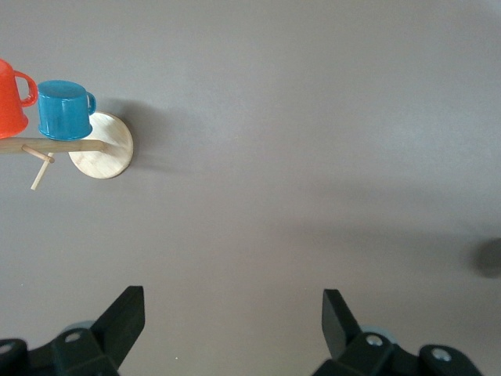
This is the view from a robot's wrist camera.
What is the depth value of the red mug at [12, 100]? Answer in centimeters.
33.5
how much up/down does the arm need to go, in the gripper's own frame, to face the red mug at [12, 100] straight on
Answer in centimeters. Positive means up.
14.8
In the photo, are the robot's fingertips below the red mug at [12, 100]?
yes
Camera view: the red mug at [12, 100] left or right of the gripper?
left
